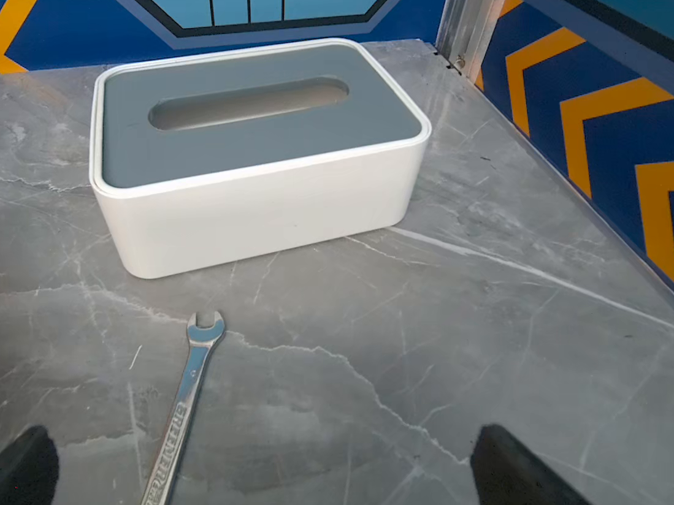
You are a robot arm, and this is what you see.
How far off is pixel column 413, row 238 from whoever took this picture in cm? Roughly is fine. Don't use digits. -> twenty-six centimetres
How much distance separates the camera from pixel column 427, row 2 in cm? Roughly is fine. Don't use digits. -> forty-five centimetres
Give me the range from the camera to pixel column 566, row 38. Answer in cm. Roughly is fine. Don't use digits. -> thirty-seven centimetres
Which sits further from the lens, pixel column 503, row 60 or pixel column 389, row 322? -> pixel column 503, row 60
From the camera, how far is pixel column 279, row 135 in cm? Roughly is fine. Don't use digits. -> twenty-one centimetres
Under 50 centimetres from the camera, pixel column 404, row 130? -> yep
